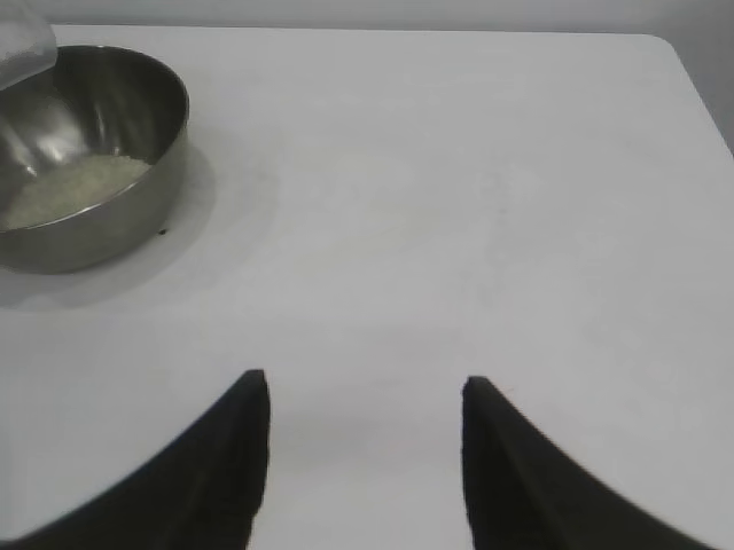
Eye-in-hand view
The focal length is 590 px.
Tell me the distance from the viewpoint to the rice. In mm, please. It may not be in the frame, in which case answer "absent". about 483 mm
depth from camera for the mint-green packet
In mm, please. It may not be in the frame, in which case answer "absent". absent
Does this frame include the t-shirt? no
Which sits closer to the camera, point <591, 449> or point <647, 144>, in this frame? point <591, 449>
